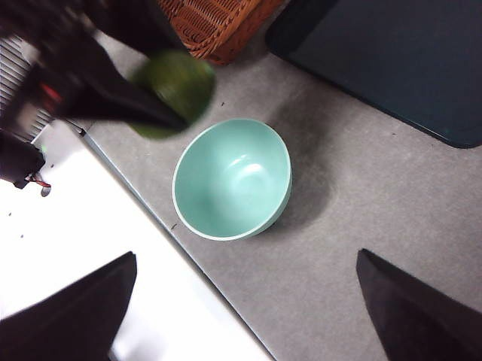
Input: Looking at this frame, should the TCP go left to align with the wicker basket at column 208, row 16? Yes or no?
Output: yes
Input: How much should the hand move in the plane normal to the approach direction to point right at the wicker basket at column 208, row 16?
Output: left by 0.052 m, up by 0.110 m
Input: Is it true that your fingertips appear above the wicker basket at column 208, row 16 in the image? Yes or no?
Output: no
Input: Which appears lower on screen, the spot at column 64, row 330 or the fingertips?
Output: the spot at column 64, row 330
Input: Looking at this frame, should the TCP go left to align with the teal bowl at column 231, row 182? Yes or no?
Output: yes
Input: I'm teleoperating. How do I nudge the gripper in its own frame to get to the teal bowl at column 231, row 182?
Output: left by 0.017 m, down by 0.064 m, forward by 0.238 m
